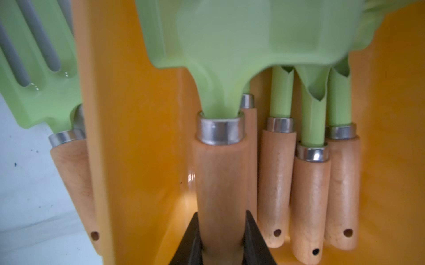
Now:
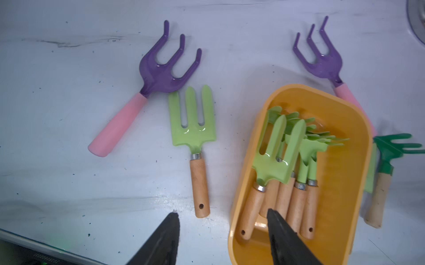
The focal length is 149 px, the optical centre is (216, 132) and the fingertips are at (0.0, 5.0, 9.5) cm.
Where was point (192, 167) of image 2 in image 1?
[56, 164]
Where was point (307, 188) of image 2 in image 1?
[330, 152]
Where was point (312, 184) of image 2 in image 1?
[343, 137]
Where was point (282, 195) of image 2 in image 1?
[271, 177]
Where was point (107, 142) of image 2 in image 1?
out of view
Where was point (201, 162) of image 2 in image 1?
[68, 150]
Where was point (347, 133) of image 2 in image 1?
out of view
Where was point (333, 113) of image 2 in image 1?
out of view
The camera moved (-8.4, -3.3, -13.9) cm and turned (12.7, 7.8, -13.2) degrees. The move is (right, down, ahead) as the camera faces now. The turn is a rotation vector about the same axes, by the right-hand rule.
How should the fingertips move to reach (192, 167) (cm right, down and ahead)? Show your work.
Same point in image 1: (56, 164)
Lens distortion: small
Corrected for the turn = (56, 164) rotated by (-12.7, -7.8, 13.2) degrees = (-15, 159)
Shift in x = -15 − 192 = -207 px
Pixels from centre = -15 − 216 = -231 px
Depth = (focal length × move right − pixels from centre × move ahead) / shift = (149 × (-8.4) − (-231) × (-13.9)) / (-207) = (-1251.6 − 3210.9) / (-207) = -4462.5 / (-207) = 21.6 cm
Right of the camera ≈ -3.4 cm
Down from the camera ≈ 4.8 cm
Offset = (right, down, depth) − fingertips = (-3.4, 4.8, 21.6) − (0.0, 5.0, 9.5) = (-3.4, -0.2, 12.1) cm
Is that point where the fingertips would close? no
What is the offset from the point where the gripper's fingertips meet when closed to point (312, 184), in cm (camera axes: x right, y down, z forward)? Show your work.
Same point in image 1: (343, 137)
Lens distortion: small, but non-square pixels can throw off triangulation
Depth by eye ≈ 23.3 cm
Right of the camera ≈ 15.0 cm
Down from the camera ≈ 7.8 cm
Offset = (right, down, depth) − fingertips = (15.0, 7.8, 23.3) − (0.0, 5.0, 9.5) = (15.0, 2.8, 13.8) cm
Is that point where the fingertips would close? no
